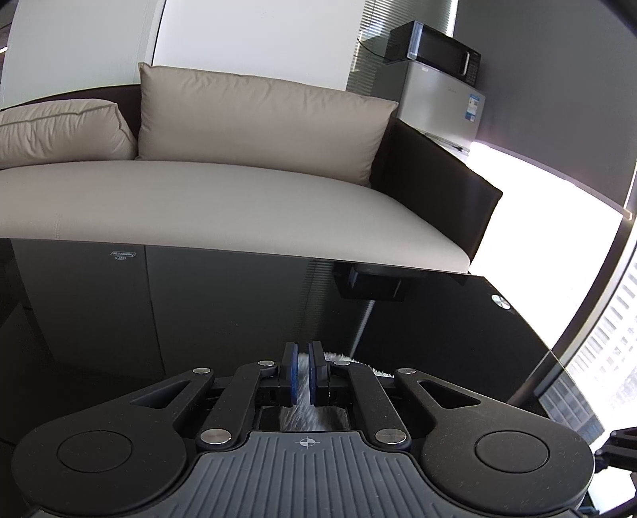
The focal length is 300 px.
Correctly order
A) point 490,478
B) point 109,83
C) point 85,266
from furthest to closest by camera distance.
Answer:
1. point 109,83
2. point 85,266
3. point 490,478

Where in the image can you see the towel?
(305, 395)

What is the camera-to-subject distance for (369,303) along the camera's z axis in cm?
35.3

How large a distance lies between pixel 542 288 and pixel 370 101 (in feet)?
3.398

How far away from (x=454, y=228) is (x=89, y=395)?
2.899 feet

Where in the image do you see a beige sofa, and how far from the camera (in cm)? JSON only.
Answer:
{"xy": [239, 199], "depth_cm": 64.9}

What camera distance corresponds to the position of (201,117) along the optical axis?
33.73 inches

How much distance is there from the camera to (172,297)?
29.5 cm

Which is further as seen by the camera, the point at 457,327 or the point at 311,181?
the point at 311,181

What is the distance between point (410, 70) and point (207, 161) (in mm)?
976

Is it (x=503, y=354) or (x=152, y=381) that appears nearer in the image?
(x=152, y=381)

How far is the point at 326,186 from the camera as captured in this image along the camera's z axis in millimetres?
895

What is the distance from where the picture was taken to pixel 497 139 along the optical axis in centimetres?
110.5

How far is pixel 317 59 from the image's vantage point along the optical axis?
1070 mm

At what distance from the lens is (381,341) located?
11.75 inches

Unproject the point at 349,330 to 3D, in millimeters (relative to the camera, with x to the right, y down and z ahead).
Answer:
(44, 52, 305)

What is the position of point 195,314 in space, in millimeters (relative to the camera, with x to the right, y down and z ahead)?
(-111, 34, 281)

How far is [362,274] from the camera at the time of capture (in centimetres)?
40.7

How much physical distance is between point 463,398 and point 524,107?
150.6 cm
